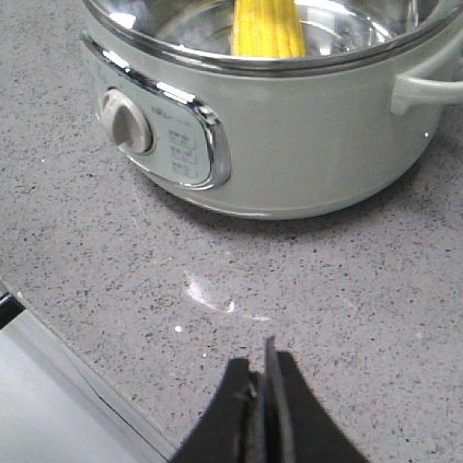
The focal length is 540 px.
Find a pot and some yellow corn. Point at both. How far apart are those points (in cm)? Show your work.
Pot: at (241, 136), depth ≈ 29.1 cm
Yellow corn: at (268, 30), depth ≈ 35.1 cm
Offset in the image plane ≈ 8.3 cm
Depth offset = 35.1 - 29.1 = 6.0 cm
Distance = √(offset in the image plane² + depth offset²) = √(8.3² + 6.0²) = 10.2 cm
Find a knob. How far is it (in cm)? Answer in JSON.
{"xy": [127, 126], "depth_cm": 31.7}
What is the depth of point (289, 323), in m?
0.334
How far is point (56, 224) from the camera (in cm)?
38.2
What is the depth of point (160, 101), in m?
0.287
